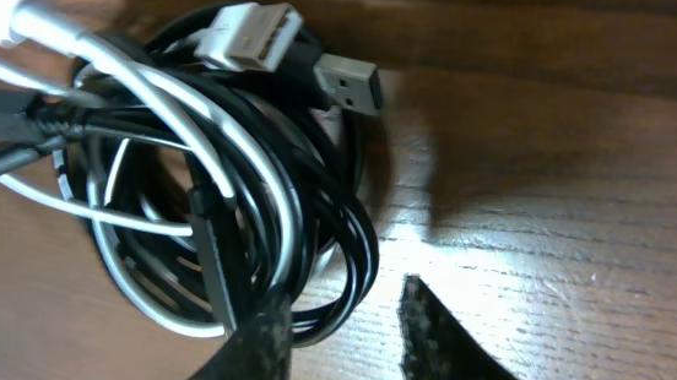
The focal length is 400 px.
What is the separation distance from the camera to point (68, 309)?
0.618 ft

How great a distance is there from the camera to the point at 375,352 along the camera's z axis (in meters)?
0.13

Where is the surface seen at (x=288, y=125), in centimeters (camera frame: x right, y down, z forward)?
(-1.1, -1.5, 9.0)

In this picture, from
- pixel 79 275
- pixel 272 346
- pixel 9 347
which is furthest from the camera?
pixel 9 347

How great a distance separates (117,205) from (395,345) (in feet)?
0.31

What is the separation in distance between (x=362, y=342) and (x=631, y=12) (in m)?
0.11

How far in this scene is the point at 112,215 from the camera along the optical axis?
107 mm

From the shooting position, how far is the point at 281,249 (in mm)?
88

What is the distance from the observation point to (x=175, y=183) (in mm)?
126

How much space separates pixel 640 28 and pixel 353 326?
108 millimetres

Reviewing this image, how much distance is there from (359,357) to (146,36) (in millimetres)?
121

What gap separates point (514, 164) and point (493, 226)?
0.68 inches

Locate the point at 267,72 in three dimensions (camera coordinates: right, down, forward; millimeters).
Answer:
(-15, -24, 81)

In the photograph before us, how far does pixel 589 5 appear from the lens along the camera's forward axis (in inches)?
2.99

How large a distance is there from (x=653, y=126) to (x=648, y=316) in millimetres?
48

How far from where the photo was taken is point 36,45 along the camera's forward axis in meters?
0.13

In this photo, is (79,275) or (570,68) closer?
(570,68)

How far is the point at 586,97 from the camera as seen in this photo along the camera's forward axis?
8.3cm

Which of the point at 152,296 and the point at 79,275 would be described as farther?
the point at 79,275

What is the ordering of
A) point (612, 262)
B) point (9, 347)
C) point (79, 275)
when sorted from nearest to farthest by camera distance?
point (612, 262)
point (79, 275)
point (9, 347)

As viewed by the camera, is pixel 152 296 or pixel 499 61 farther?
pixel 152 296

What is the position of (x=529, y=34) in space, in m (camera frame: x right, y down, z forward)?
(0.040, -0.032, 0.081)

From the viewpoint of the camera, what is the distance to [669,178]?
3.30 inches
